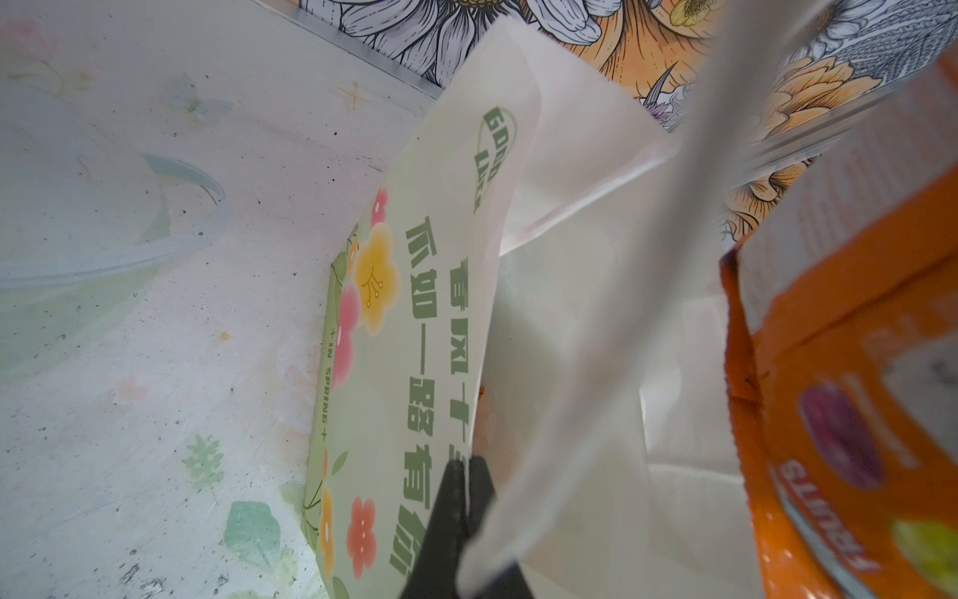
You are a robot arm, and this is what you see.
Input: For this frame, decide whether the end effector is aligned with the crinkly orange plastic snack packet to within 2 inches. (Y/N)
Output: N
